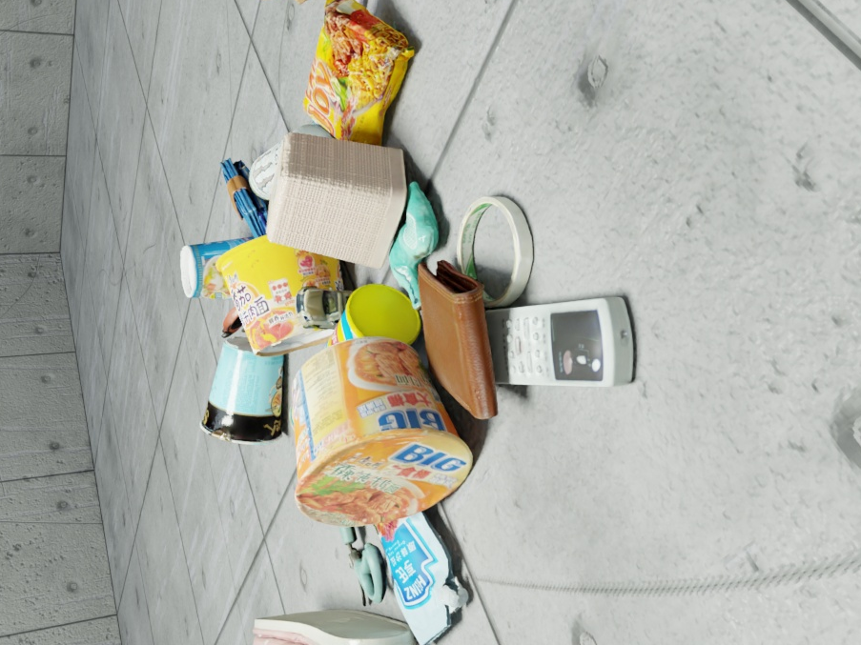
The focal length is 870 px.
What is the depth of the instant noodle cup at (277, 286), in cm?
94.0
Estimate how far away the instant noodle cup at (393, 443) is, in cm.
75.5
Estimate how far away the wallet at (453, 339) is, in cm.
69.1
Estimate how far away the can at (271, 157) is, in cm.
100.7
